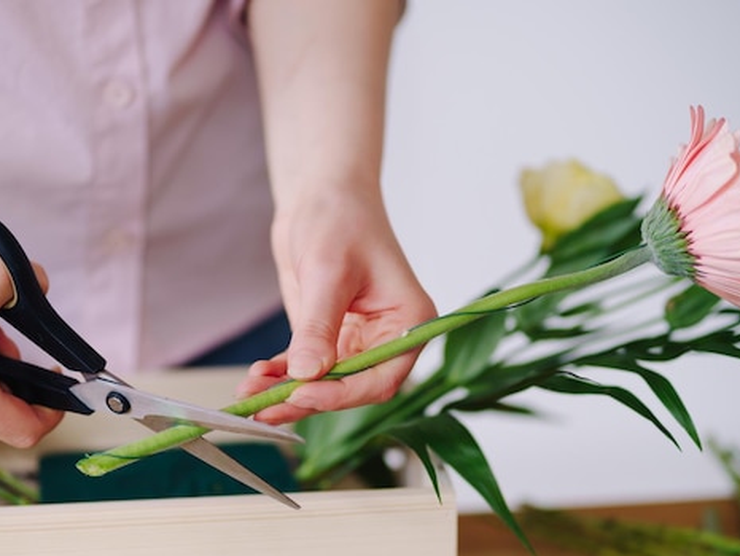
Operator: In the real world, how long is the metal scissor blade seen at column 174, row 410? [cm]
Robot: 10.2 cm.
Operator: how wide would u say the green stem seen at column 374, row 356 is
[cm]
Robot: 0.6 cm.
